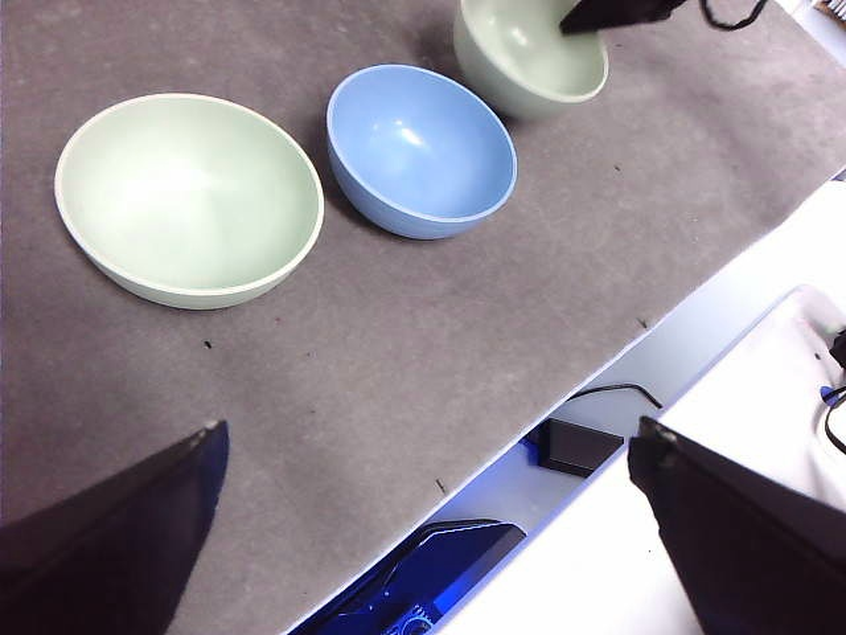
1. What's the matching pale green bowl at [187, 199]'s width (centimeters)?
The width of the matching pale green bowl at [187, 199] is 13.8cm.
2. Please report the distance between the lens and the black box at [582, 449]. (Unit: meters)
Relative to the camera, the black box at [582, 449] sits at a depth of 1.318m.
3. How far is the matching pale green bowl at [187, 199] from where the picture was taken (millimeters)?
From the lens, the matching pale green bowl at [187, 199] is about 381mm away.
